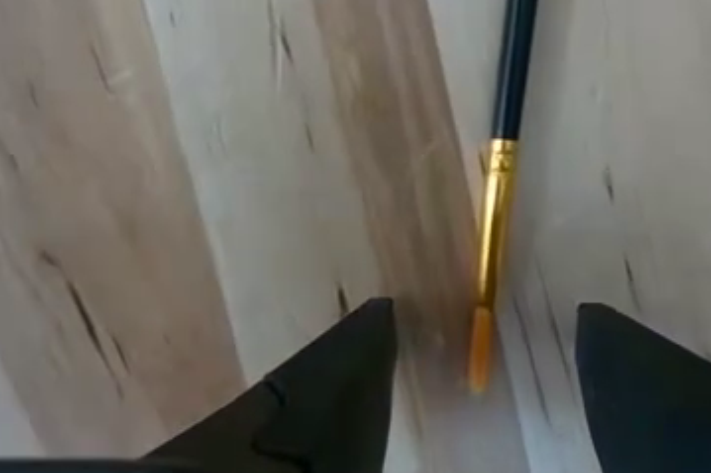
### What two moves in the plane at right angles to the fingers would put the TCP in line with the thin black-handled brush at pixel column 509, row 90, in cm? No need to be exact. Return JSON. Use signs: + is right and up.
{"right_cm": 0, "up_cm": 4}

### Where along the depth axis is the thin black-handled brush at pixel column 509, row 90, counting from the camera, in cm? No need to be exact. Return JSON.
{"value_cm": 10}

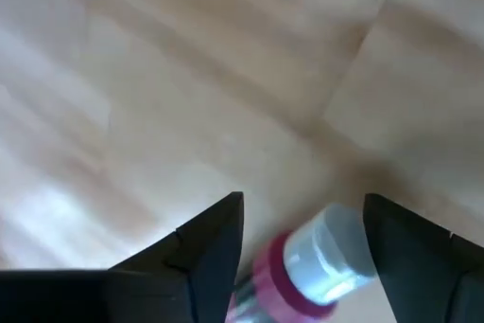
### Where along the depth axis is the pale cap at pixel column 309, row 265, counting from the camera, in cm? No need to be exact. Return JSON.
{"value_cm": 10}

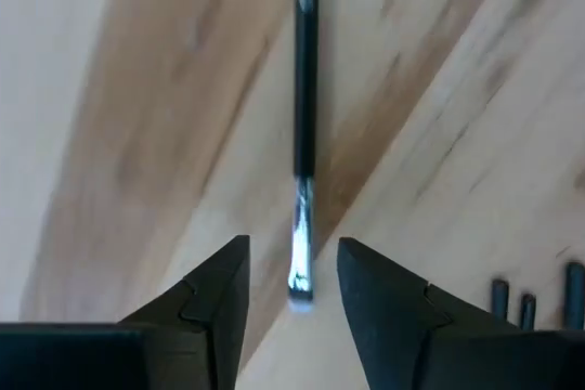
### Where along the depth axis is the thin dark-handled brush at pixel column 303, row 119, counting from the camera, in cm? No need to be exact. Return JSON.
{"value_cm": 10}

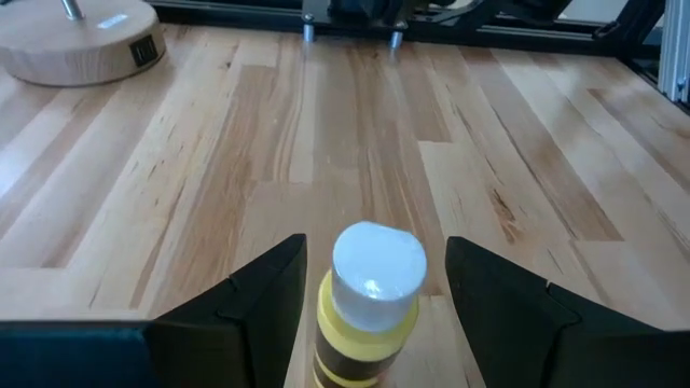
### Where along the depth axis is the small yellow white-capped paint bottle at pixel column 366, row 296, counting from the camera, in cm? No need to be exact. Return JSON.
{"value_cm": 9}

